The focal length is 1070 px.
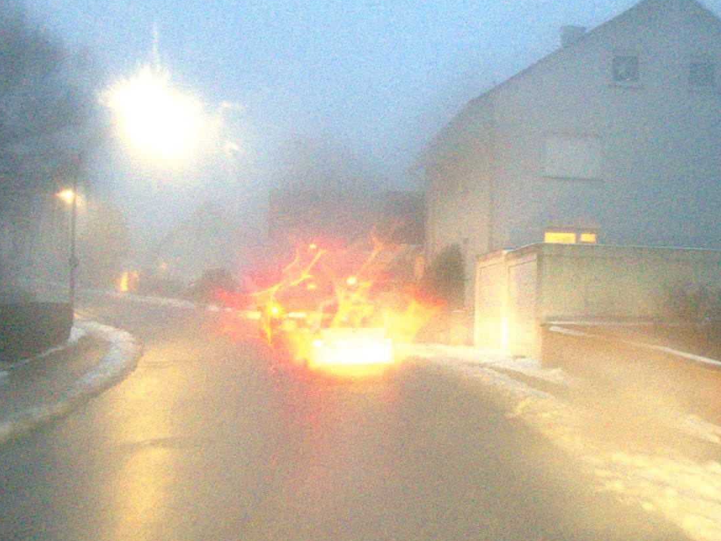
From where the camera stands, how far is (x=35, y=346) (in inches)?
882

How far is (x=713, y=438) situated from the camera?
1093 centimetres

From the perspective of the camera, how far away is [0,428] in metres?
11.4

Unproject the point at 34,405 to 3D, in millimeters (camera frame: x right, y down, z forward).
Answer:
(-4350, 1731, 14785)

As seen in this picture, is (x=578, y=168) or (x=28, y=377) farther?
(x=578, y=168)

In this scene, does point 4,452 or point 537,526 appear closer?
point 537,526

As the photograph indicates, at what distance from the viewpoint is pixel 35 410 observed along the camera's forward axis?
1367cm

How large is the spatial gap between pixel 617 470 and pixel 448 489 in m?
1.60

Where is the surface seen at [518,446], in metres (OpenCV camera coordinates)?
(1.60, 1.70, 10.66)

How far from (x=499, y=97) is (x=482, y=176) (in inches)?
117

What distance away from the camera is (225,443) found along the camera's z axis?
11.4 metres

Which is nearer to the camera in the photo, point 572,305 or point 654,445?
point 654,445

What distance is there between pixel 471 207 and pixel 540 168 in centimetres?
391

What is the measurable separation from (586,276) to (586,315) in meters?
0.82

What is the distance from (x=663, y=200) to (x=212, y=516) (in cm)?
2660

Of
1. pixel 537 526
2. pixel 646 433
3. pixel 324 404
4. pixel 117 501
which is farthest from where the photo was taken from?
pixel 324 404

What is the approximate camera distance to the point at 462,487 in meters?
8.54

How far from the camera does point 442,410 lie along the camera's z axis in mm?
14223

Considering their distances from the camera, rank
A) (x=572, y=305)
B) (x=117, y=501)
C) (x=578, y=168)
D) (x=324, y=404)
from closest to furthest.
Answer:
(x=117, y=501) < (x=324, y=404) < (x=572, y=305) < (x=578, y=168)

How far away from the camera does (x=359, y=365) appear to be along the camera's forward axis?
1868cm

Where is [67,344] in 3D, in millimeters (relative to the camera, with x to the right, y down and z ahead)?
(-7462, 1808, 28175)

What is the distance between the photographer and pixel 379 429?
39.6ft

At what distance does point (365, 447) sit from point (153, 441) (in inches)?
90.3
